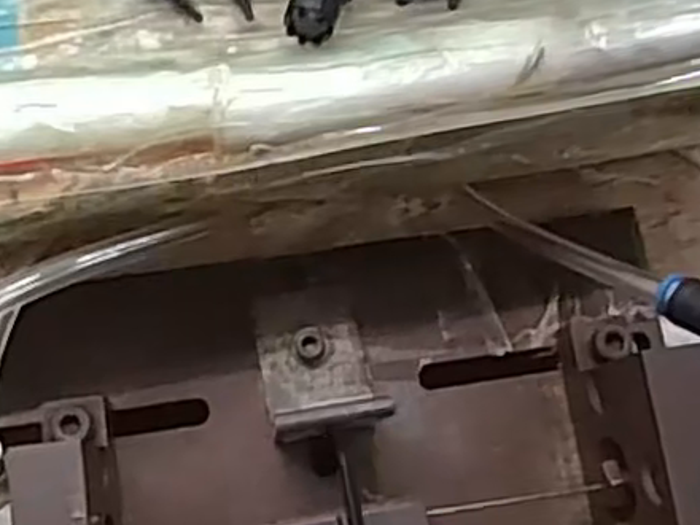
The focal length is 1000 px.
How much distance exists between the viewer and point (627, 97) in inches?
11.43

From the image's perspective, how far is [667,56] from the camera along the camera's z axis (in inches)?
11.49

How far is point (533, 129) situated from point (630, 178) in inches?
4.52

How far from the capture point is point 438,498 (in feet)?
1.109

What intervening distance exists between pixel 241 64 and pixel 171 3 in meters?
0.042

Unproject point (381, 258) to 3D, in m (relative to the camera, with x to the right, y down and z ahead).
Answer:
(0.011, -0.001, 0.352)

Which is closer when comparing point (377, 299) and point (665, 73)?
point (665, 73)

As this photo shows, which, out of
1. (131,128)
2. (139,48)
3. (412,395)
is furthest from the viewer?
(412,395)

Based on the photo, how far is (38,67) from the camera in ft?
0.941

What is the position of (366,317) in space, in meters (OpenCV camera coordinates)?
(0.006, 0.019, 0.347)

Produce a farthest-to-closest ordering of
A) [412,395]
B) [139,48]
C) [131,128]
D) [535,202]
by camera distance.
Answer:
[535,202], [412,395], [139,48], [131,128]

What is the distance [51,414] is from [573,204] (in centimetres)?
20.2

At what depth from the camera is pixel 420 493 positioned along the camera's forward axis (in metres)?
0.338

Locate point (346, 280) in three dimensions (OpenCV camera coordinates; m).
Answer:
(-0.002, 0.006, 0.348)

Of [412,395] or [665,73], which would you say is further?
[412,395]

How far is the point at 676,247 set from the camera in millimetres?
388

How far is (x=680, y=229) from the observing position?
389mm

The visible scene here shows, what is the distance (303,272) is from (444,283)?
0.163 feet

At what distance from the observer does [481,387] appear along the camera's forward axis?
0.347 meters

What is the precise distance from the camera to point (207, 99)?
0.872 ft

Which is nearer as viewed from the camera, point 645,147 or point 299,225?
point 645,147

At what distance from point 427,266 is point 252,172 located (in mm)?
98
